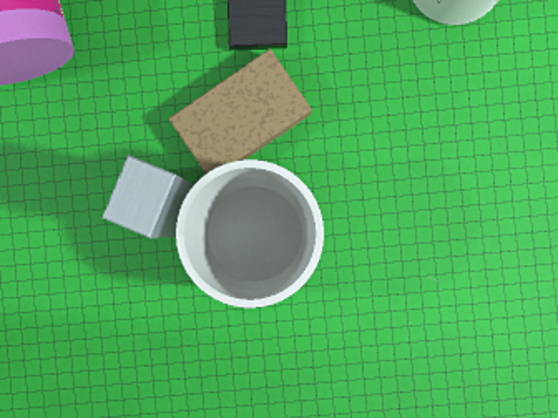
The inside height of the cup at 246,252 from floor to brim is 6.7cm.
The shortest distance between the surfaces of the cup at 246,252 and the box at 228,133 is 0.6cm.
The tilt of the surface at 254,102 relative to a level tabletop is 0°.
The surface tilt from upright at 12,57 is 0°.
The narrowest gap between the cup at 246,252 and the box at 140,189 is 0.6cm.
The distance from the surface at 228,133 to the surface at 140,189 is 8.1cm.
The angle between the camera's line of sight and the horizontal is 88°.
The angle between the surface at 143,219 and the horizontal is 1°.
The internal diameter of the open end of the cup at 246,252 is 6.2cm.
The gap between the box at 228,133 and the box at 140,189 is 0.9cm.
